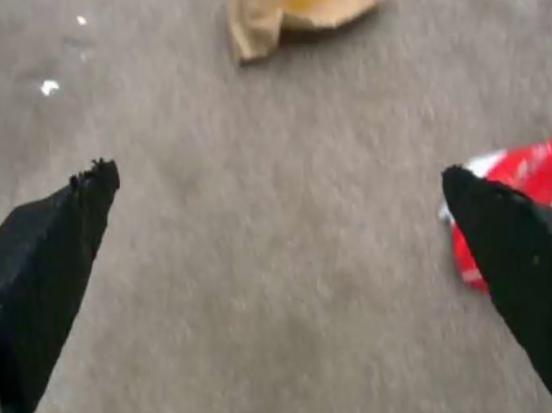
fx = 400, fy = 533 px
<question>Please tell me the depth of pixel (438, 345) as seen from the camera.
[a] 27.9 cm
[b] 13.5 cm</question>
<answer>a</answer>
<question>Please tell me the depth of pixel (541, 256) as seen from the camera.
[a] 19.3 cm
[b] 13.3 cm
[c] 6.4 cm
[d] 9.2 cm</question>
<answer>d</answer>
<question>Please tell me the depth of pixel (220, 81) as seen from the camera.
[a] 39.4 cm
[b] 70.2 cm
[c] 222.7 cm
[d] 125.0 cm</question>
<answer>a</answer>
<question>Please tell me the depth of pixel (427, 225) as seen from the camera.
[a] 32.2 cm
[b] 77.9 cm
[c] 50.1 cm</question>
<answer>a</answer>
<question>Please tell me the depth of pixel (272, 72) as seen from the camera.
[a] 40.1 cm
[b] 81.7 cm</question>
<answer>a</answer>
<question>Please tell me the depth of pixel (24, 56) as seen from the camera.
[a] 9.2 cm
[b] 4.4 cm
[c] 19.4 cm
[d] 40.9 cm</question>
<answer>d</answer>
